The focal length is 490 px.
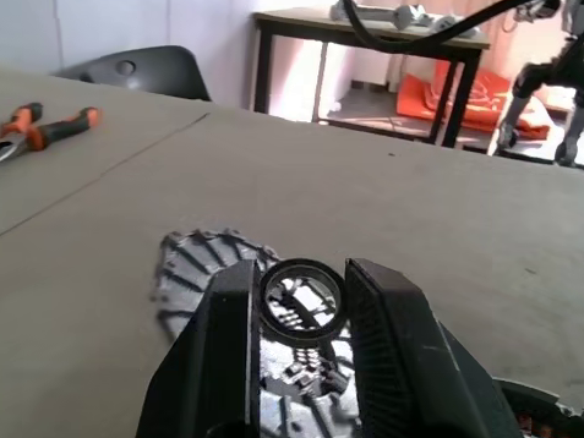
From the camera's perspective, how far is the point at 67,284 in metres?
0.239

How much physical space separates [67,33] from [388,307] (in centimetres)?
88.7

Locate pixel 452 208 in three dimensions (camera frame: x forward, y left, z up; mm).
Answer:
(389, -125, 8)

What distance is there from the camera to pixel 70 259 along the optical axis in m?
0.258

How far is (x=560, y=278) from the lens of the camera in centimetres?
31.3

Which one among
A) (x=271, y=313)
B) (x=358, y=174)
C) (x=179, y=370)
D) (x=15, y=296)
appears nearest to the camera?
(x=179, y=370)

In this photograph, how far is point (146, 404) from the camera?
63 mm

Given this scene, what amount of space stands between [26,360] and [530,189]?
16.70 inches

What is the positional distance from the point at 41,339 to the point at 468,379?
194 millimetres

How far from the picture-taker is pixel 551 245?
352mm

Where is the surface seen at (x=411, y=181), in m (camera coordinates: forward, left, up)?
(0.429, -0.103, 0.033)

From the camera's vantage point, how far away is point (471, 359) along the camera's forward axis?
0.068 metres

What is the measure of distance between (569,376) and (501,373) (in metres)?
0.034

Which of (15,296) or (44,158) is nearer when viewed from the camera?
(15,296)

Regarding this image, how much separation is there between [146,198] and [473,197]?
26.5 centimetres

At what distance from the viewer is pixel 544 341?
252mm

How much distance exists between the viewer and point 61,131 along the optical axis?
1.338 feet

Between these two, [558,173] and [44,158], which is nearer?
[44,158]

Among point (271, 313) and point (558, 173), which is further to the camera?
point (558, 173)

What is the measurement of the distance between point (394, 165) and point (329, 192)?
10.3cm

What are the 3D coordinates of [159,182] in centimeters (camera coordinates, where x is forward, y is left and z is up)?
(36.4, 10.2, 2.8)

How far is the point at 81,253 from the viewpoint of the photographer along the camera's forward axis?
0.264 meters

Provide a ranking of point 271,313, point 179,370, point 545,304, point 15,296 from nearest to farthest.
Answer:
point 179,370 → point 271,313 → point 15,296 → point 545,304
